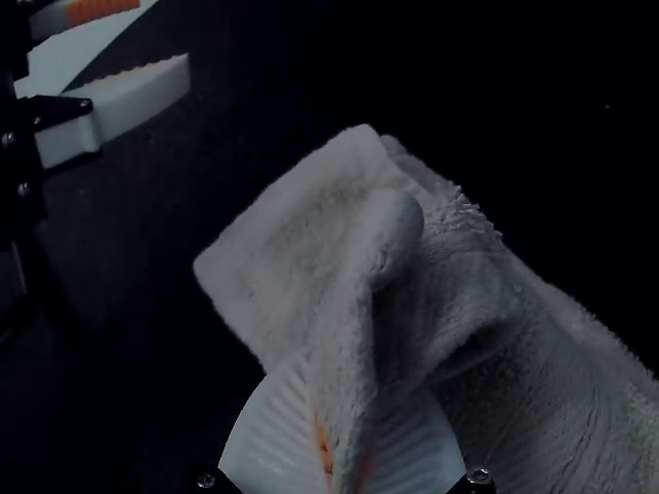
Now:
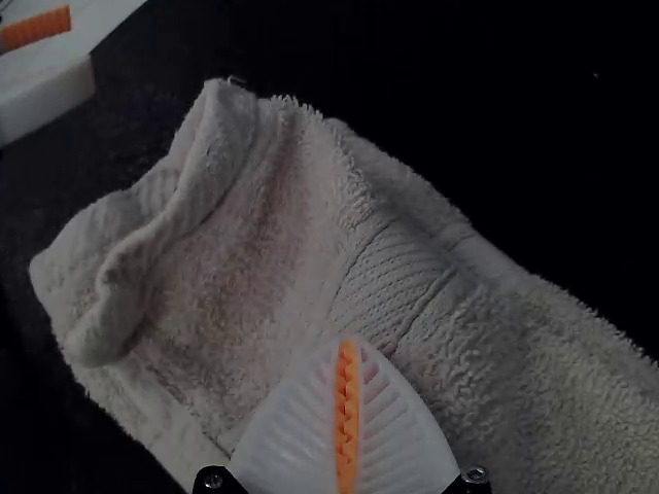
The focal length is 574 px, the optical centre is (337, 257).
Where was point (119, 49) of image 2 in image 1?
[154, 33]
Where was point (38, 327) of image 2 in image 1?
[95, 304]
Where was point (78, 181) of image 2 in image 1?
[125, 164]
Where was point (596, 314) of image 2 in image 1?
[596, 313]
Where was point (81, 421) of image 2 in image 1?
[149, 392]
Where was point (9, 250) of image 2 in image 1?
[53, 228]
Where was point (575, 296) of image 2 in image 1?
[580, 299]
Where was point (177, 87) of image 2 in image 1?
[222, 80]
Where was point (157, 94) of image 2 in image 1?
[201, 84]
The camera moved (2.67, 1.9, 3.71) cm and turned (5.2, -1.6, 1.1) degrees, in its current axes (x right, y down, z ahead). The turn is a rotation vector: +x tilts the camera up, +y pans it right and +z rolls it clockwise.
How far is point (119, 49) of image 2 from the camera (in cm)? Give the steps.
Same point in image 1: (154, 33)
Lens distortion: too large to triangulate
Depth by eye: about 35.4 cm
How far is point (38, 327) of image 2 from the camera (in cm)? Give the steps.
Same point in image 1: (95, 304)
Lens distortion: too large to triangulate
Depth by eye: about 24.6 cm
